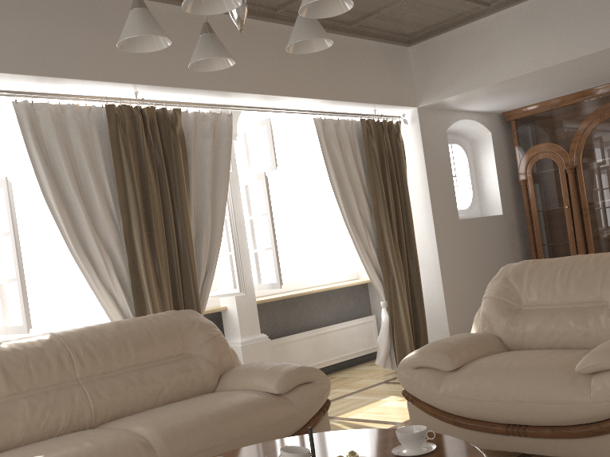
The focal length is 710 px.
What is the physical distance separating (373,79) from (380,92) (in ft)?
0.42

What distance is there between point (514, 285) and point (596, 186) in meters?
3.51

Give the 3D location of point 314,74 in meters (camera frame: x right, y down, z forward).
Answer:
(0.08, -1.20, 5.57)

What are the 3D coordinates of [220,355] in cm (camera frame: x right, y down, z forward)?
(-46, 68, 381)

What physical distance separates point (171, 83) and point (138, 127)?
363mm

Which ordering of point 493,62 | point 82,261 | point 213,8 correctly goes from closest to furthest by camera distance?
point 213,8 < point 82,261 < point 493,62

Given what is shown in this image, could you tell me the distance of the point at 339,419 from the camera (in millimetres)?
4627

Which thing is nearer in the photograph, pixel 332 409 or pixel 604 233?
pixel 332 409

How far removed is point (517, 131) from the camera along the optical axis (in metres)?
7.33

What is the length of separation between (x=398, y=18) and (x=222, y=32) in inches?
62.3

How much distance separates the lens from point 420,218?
256 inches

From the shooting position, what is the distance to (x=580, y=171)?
6857 millimetres

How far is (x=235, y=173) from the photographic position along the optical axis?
5590mm

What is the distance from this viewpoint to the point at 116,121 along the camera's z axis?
445 centimetres

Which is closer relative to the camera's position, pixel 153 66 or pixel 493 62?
pixel 153 66

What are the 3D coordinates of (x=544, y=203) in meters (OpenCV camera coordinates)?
(2.44, -0.25, 7.16)

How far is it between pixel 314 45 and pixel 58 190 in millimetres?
2308

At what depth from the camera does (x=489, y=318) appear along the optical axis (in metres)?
3.78

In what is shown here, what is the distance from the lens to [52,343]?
3.37 m

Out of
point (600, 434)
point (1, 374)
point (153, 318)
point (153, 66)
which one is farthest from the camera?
point (153, 66)

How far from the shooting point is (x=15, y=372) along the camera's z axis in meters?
3.16

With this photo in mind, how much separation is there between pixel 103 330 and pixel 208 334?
0.56m

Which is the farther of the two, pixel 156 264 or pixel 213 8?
pixel 156 264
